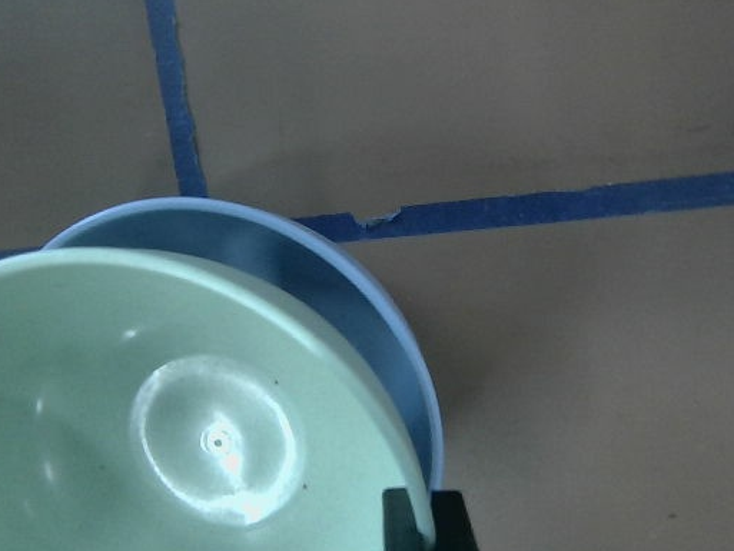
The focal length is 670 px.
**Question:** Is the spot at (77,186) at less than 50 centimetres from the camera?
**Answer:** yes

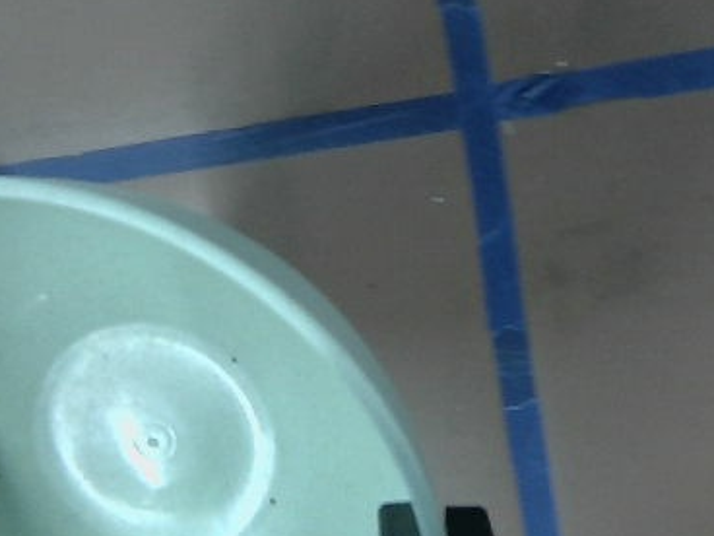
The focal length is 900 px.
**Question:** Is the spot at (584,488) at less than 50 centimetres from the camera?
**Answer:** yes

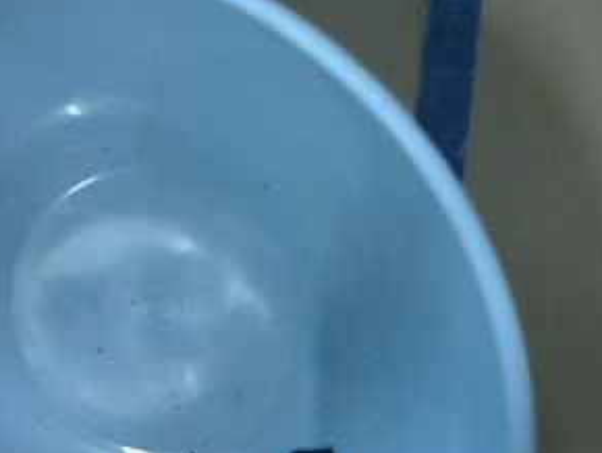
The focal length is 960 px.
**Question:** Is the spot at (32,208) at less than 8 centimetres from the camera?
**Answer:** no

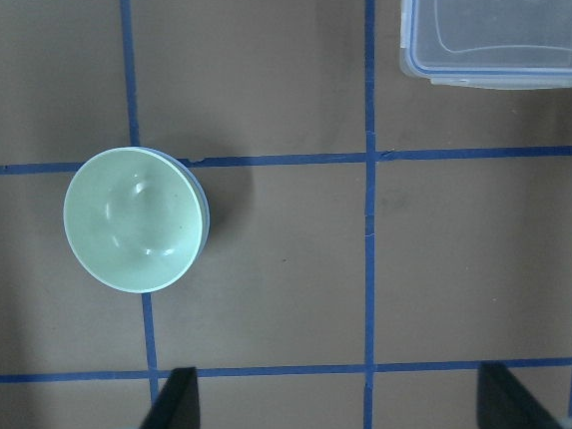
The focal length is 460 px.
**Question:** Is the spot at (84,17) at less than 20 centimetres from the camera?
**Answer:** no

